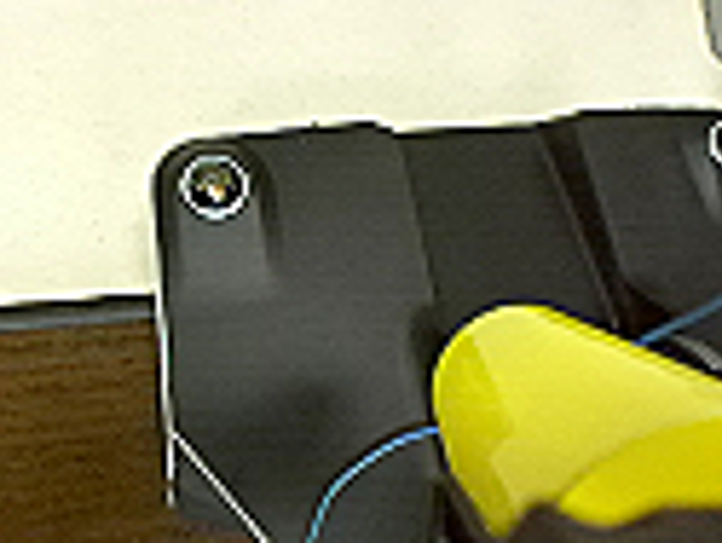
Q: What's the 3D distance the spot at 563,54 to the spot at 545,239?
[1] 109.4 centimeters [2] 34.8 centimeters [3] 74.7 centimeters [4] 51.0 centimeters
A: [4]
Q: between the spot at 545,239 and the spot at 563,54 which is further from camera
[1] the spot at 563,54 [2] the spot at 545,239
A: [1]
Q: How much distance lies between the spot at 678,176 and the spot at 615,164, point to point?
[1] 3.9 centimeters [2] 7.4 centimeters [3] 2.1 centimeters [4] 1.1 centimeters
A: [2]
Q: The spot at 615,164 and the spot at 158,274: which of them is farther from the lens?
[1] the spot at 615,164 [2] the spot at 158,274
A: [1]
